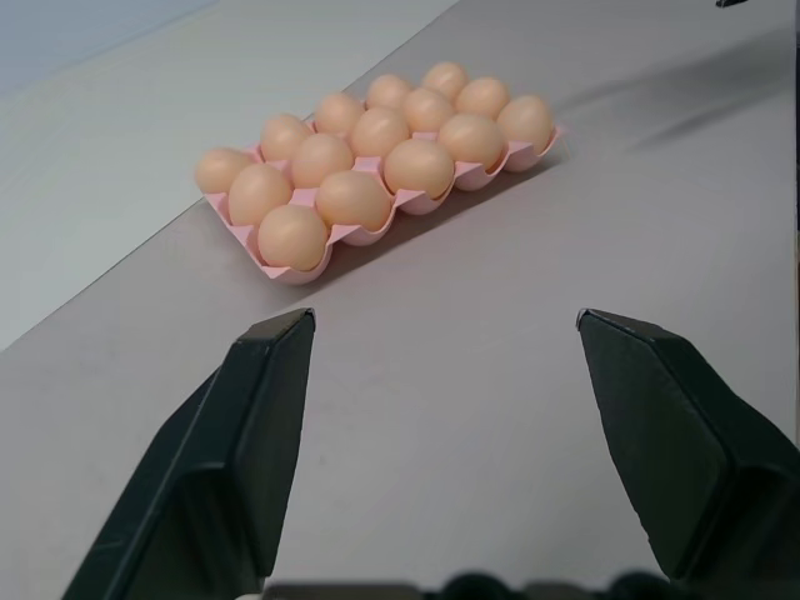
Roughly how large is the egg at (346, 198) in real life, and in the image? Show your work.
True span ≈ 4.3 cm
Edges: (317, 194), (391, 205)
Span in the image = √((391 - 317)² + (205 - 194)²) = 75 px
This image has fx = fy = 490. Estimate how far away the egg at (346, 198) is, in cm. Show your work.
Depth = focal length · true span / span in the image = 490 · 4.3 / 75 = 28.1 cm
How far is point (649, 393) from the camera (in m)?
0.077
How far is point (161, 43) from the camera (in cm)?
63.4
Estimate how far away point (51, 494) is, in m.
0.208
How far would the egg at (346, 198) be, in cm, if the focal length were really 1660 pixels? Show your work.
Depth = focal length · true span / span in the image = 1660 · 4.3 / 75 = 95.2 cm
